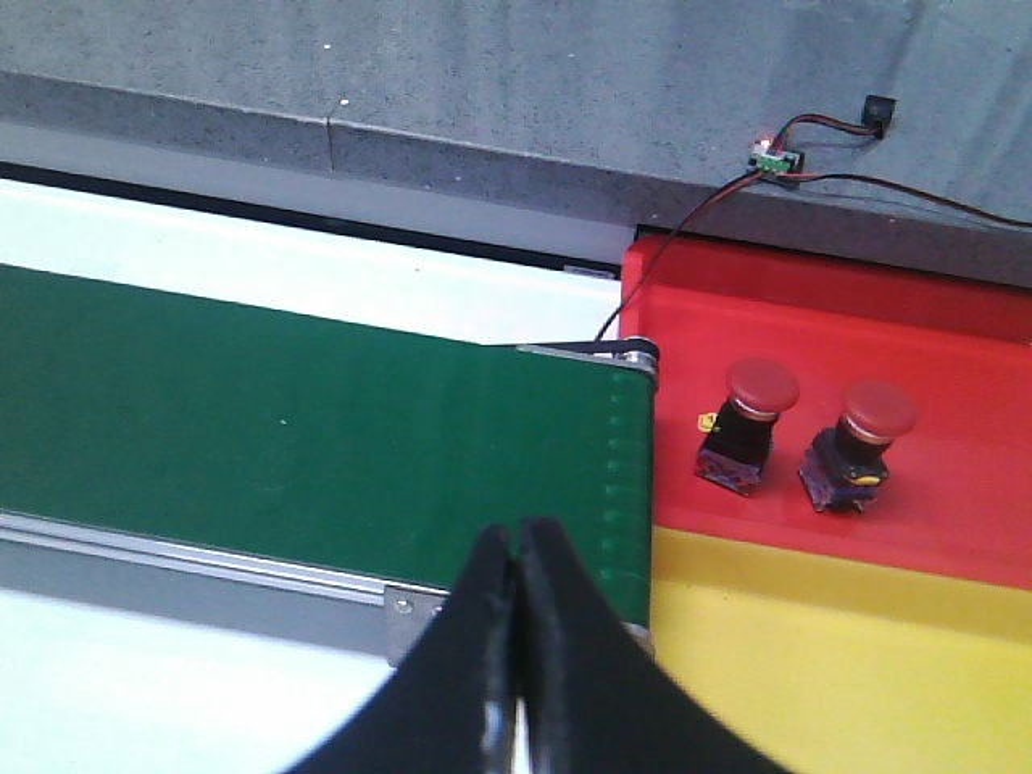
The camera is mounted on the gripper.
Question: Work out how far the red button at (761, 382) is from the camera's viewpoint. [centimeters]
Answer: Roughly 42 centimeters from the viewpoint.

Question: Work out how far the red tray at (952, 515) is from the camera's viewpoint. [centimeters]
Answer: Roughly 46 centimeters from the viewpoint.

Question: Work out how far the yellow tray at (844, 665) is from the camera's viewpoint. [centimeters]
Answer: Roughly 39 centimeters from the viewpoint.

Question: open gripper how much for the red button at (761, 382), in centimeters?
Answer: I'd say 4 centimeters.

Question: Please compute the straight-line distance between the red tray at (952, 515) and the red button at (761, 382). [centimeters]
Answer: Roughly 15 centimeters in a straight line.

